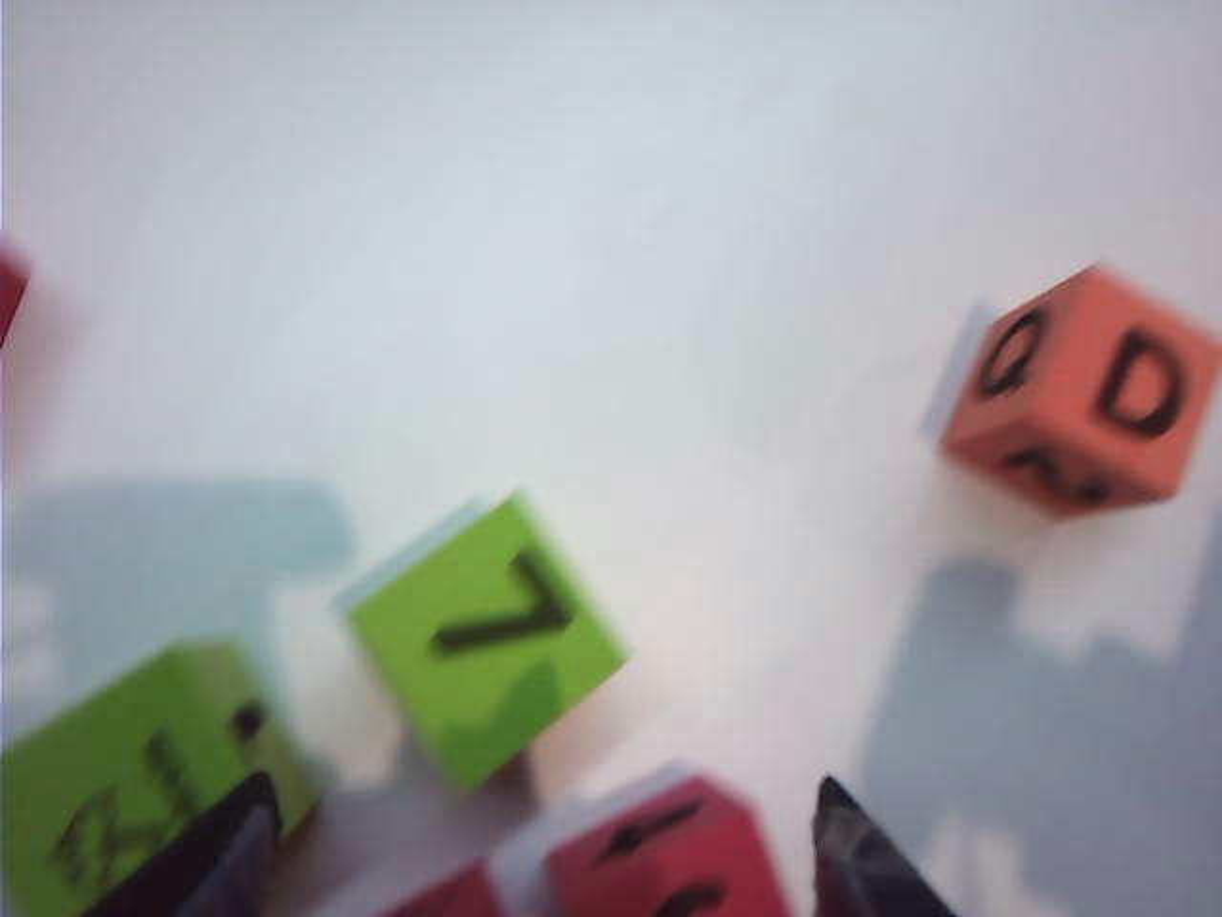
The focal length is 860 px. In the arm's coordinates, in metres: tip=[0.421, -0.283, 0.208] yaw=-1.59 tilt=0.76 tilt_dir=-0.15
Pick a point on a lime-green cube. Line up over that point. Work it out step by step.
Lime-green cube: at (485, 640)
Going straight down, the gripper lands at: (522, 738)
Offset right in the picture ≈ -0.010 m
Offset up in the picture ≈ 0.022 m
Picture right, in the arm's axes = (cos(yaw), sin(yaw)) = (cos(-1.59), sin(-1.59)) = (-0.019, -1.000)
Picture up, in the arm's axes = (-sin(yaw), cos(yaw)) = (1.000, -0.019)
Move = offset right · picture right + offset up · picture up = -0.010 · (-0.019, -1.000) + 0.022 · (1.000, -0.019) = (0.022, 0.010) m
Target = tip + move = (0.421, -0.283) + (0.022, 0.010) = (0.443, -0.273) m
Distance to move = √(0.022² + 0.010²) = 0.024 m
Lined up before moving (within 0.02 m)? 0.024 ≥ 0.02, so no
